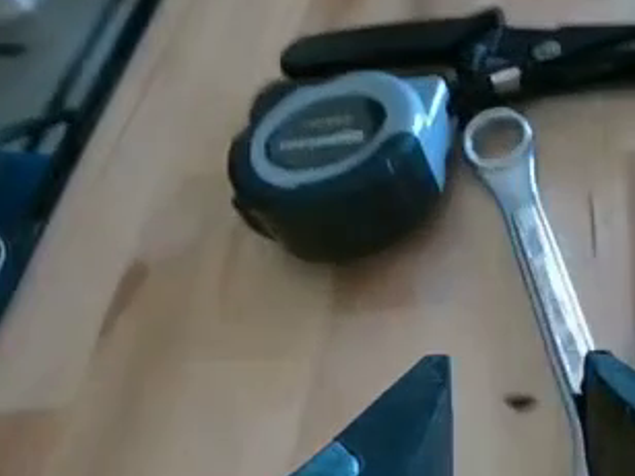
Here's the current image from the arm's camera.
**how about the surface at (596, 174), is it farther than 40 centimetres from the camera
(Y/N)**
N

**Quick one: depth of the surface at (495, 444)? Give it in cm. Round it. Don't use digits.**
Fifteen centimetres

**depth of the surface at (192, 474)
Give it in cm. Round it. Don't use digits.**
Nineteen centimetres

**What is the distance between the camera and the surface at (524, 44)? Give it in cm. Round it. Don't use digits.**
Twenty-two centimetres

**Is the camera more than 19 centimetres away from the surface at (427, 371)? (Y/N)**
N

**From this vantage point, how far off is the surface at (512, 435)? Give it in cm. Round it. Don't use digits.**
Fifteen centimetres

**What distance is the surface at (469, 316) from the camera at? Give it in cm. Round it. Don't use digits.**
Eighteen centimetres

